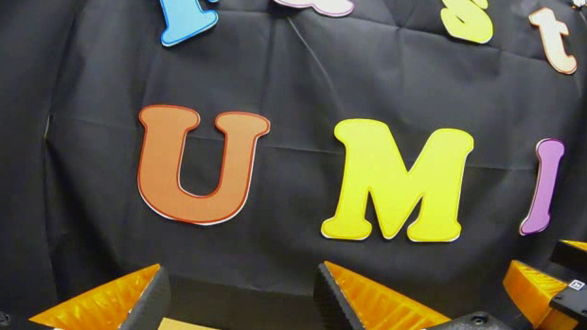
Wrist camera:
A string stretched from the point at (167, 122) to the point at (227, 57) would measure 23cm.
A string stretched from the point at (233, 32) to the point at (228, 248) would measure 58cm.
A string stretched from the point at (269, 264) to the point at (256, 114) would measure 38cm.
